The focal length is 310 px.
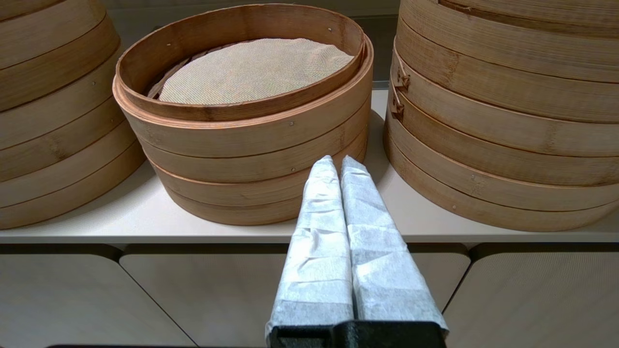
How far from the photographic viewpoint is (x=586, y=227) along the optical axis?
301mm

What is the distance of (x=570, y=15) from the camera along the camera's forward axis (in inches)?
7.00

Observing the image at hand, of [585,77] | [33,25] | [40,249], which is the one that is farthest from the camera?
[40,249]

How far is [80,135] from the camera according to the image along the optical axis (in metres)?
0.333

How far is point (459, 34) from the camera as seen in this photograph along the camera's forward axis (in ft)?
0.740

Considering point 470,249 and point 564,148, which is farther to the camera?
point 470,249

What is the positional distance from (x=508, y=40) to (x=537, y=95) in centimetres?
4.4

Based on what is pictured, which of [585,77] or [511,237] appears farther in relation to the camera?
[511,237]

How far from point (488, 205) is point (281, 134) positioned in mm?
208

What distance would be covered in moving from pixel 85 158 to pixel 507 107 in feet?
1.370

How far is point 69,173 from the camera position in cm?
34.1

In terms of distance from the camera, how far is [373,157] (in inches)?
15.23

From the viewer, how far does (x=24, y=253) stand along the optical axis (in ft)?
1.228

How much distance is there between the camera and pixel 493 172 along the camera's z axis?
0.887 feet

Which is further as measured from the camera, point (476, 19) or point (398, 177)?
point (398, 177)

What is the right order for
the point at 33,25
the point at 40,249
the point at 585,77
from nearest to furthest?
the point at 585,77 → the point at 33,25 → the point at 40,249

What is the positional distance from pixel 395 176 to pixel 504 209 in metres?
0.116

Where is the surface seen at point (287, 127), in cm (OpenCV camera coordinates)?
(-1.9, -4.1, 26.0)

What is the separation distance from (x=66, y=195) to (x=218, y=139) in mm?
230

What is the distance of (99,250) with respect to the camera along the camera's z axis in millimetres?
370

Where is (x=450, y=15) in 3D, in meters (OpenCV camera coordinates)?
(0.102, -0.117, 0.225)

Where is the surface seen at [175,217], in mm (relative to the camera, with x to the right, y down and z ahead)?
(-153, 47, 352)

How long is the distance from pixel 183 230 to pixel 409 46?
11.66 inches
